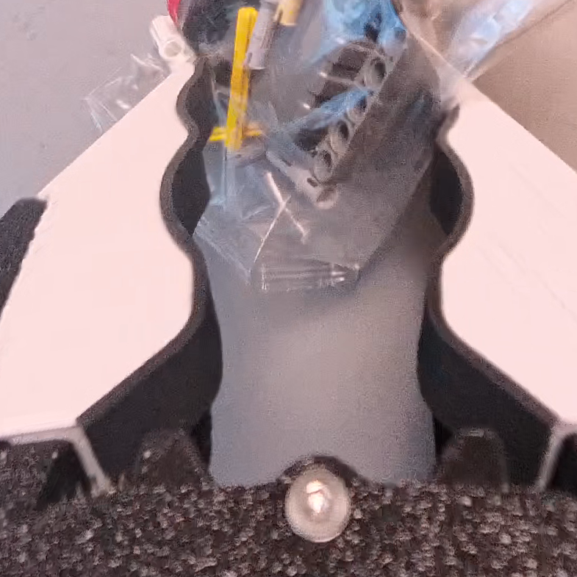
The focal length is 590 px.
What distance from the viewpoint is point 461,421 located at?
0.261 ft

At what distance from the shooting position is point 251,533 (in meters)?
0.058

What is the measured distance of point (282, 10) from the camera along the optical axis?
110 mm

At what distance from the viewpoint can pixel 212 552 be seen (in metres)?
0.057

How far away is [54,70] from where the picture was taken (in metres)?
0.173
